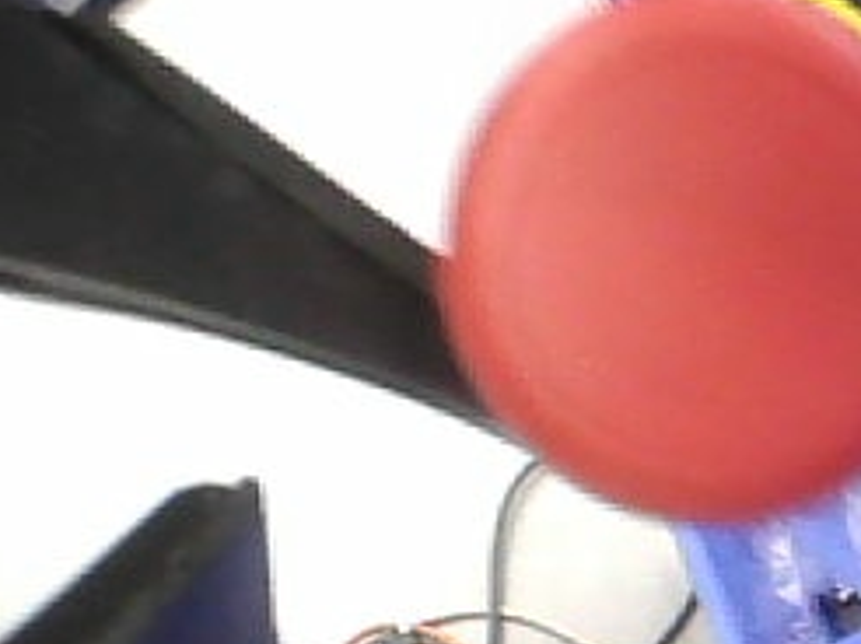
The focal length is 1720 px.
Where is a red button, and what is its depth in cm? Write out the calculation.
Position in the image: (708, 281)
Edges: (564, 466), (859, 41)
Apparent span = √((859 - 564)² + (466 - 41)²) = 517 px
True span ≈ 3.6 cm
Depth = focal length × true span / apparent span = 1720 × 3.6 / 517 = 12.0 cm
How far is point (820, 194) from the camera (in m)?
0.120
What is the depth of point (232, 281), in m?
0.148
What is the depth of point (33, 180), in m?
0.145
